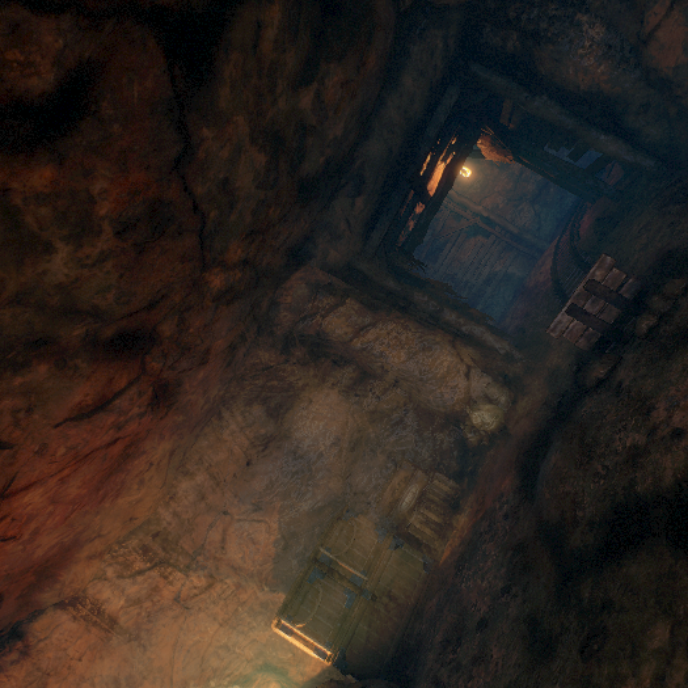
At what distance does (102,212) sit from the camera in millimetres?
3432

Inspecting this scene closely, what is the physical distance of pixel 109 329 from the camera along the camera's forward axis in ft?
14.6

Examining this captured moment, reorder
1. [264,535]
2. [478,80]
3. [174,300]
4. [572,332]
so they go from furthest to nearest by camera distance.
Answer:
[264,535], [478,80], [572,332], [174,300]

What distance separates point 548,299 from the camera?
10115mm

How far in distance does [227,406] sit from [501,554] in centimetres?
604

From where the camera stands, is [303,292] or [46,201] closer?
[46,201]

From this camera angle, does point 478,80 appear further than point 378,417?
No

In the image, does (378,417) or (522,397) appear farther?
(378,417)

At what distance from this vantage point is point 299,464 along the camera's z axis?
382 inches

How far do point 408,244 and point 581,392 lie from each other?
717 cm

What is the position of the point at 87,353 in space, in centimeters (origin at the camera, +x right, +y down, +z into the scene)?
(-258, 11, 440)

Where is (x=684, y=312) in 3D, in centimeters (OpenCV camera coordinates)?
(337, -31, 398)

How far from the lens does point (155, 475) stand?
24.5 ft

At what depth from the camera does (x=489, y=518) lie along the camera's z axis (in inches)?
226

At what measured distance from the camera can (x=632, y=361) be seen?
4345 mm

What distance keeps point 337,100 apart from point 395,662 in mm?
8059

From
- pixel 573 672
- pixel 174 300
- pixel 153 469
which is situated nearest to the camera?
pixel 573 672

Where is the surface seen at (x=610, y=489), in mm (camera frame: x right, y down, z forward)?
(2396, 1310, 3566)

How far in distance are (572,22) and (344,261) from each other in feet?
18.0

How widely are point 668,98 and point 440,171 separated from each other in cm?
727

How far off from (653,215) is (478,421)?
4.35m

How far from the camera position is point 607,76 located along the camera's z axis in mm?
6999

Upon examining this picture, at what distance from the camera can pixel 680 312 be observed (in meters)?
4.05
